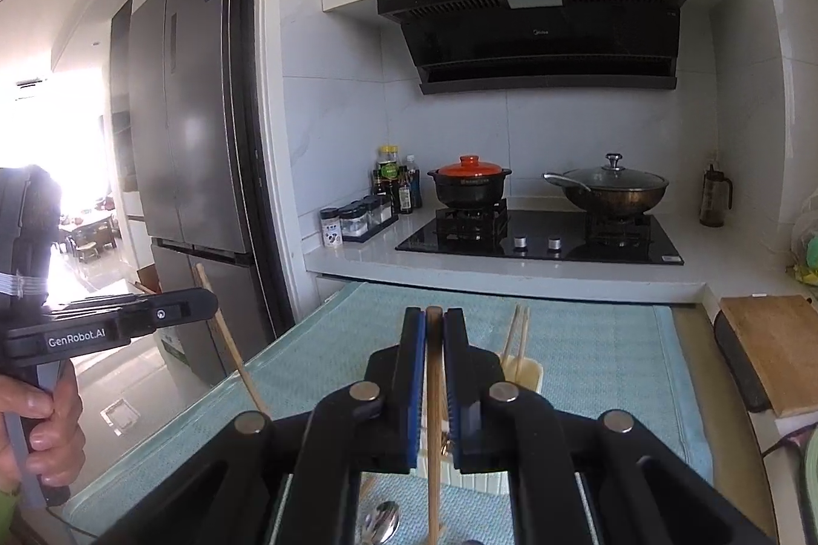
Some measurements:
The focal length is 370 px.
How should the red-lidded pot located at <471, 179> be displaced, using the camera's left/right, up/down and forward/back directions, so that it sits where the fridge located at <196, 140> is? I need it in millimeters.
877 mm to the left / 147 mm up / 9 mm back.
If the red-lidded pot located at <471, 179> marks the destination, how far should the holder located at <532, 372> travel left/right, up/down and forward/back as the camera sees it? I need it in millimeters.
7 mm to the left / 290 mm up / 628 mm forward.
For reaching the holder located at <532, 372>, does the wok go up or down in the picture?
Down.
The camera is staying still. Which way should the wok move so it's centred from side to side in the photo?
Left.
